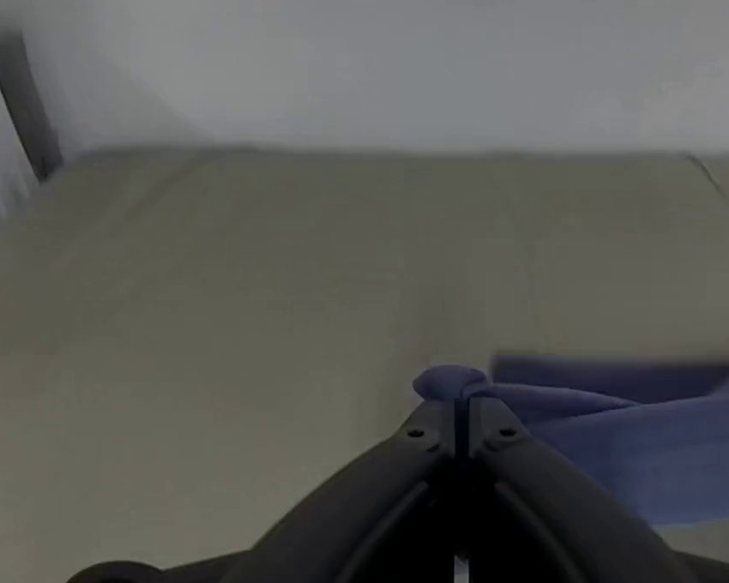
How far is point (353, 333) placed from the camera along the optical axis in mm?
483

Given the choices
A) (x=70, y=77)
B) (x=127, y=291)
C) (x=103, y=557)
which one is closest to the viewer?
(x=103, y=557)

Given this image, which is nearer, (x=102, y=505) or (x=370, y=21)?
(x=102, y=505)

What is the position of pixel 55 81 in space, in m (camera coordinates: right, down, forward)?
(-0.704, -0.411, 0.881)

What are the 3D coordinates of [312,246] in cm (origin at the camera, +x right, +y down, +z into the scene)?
(-6.3, -5.3, 58.8)

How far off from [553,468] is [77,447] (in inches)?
18.49

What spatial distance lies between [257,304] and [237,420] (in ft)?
0.462

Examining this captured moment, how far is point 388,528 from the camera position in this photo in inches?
2.98

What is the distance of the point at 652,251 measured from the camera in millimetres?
500

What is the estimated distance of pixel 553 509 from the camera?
7.1 centimetres

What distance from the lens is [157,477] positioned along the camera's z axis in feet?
1.286

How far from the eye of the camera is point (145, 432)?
42.4 cm

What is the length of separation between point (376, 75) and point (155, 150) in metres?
0.426

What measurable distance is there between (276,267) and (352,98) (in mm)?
366

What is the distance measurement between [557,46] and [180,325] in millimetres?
645

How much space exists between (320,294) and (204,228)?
0.217 metres

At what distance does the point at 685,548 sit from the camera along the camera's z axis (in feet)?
0.916

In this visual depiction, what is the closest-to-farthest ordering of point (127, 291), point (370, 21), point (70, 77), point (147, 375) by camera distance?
point (147, 375)
point (127, 291)
point (370, 21)
point (70, 77)

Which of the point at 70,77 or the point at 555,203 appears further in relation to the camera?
the point at 70,77

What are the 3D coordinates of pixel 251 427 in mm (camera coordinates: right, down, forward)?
(-101, 121, 421)

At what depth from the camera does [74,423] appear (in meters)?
0.432

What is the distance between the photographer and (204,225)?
639mm

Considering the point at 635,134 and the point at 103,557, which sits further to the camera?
the point at 635,134
